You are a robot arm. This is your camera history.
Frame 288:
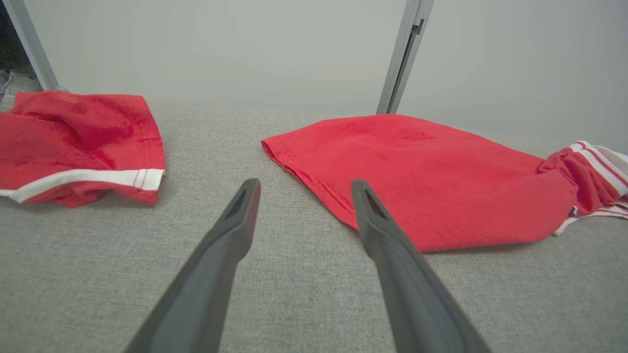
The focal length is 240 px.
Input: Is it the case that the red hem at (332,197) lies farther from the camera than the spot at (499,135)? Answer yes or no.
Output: No
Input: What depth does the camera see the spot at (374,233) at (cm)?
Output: 7.8
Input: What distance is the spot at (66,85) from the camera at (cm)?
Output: 72.1
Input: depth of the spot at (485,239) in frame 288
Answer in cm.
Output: 17.8
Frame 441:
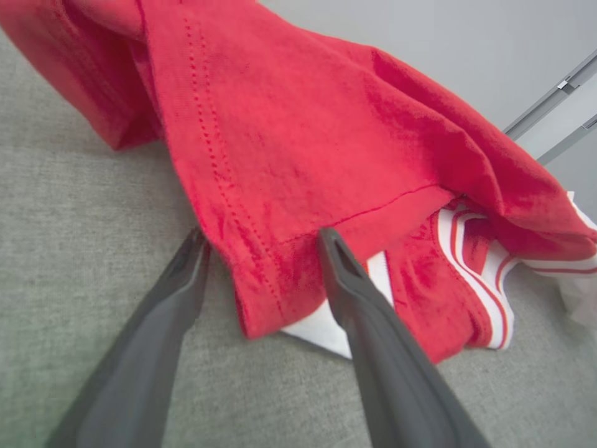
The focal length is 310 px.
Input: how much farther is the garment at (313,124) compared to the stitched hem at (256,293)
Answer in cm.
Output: 3.4
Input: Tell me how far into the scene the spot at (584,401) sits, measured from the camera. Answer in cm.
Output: 20.0
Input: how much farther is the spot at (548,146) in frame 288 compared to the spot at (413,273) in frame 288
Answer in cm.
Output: 31.1
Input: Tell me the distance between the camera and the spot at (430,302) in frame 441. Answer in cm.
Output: 14.4
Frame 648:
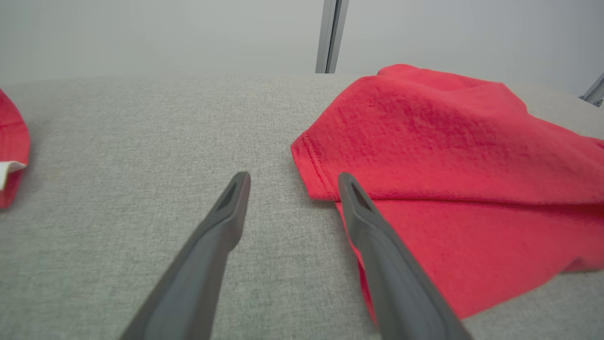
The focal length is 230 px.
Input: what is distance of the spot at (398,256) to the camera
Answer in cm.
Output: 6.5
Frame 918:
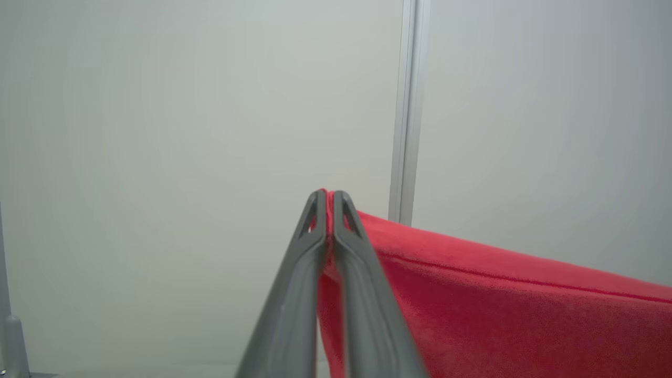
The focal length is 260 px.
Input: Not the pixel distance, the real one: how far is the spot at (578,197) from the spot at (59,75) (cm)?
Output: 137.3
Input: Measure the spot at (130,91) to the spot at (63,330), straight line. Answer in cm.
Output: 68.8
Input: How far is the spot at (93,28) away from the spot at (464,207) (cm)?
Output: 101.3
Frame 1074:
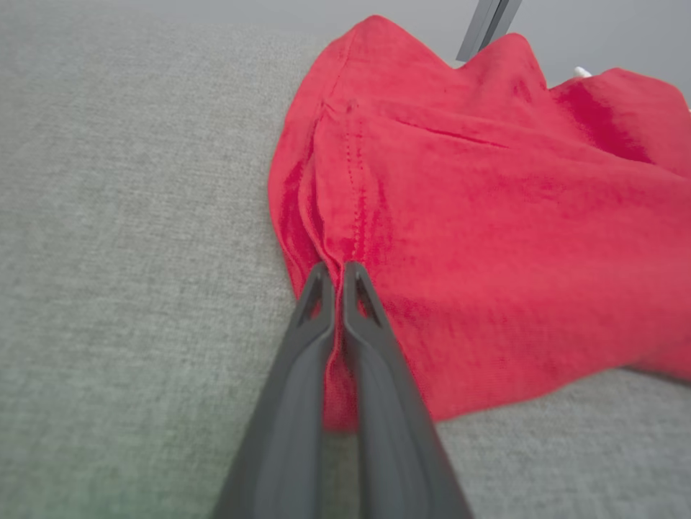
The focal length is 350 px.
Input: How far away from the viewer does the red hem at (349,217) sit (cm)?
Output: 11.2
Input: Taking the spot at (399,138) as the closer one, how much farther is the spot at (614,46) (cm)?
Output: 38.5
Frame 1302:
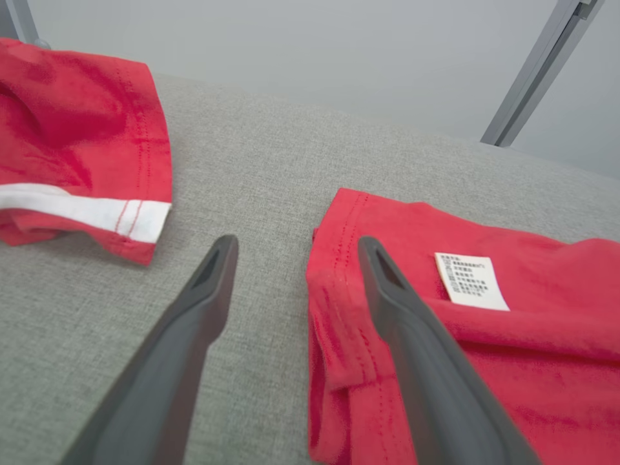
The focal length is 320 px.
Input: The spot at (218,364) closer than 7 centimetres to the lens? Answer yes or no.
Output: No
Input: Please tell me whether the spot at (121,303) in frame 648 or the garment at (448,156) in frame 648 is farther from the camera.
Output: garment at (448,156) in frame 648
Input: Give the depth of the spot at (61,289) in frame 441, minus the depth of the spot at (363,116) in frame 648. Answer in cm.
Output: -7.7
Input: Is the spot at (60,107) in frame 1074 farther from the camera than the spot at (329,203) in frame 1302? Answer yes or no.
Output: No
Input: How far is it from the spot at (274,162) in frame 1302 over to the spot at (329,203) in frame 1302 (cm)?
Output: 5.8
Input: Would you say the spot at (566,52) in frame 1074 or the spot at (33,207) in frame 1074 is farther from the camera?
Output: spot at (566,52) in frame 1074
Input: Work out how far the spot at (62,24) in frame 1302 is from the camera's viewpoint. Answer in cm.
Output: 65.1
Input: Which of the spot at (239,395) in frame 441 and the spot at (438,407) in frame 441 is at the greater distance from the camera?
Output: spot at (239,395) in frame 441
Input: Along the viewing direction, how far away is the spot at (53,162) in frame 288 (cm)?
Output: 19.3
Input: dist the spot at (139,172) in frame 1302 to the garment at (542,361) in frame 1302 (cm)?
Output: 22.4
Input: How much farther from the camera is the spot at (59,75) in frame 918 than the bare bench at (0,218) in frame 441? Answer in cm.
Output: 48.0
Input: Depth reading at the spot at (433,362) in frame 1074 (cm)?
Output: 9.2
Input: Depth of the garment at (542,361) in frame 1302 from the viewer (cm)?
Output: 13.1
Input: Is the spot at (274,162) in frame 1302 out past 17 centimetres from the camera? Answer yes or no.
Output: Yes
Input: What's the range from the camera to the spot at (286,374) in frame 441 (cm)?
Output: 10.5
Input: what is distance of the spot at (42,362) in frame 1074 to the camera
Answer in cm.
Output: 8.0
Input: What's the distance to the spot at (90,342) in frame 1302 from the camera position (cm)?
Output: 12.5
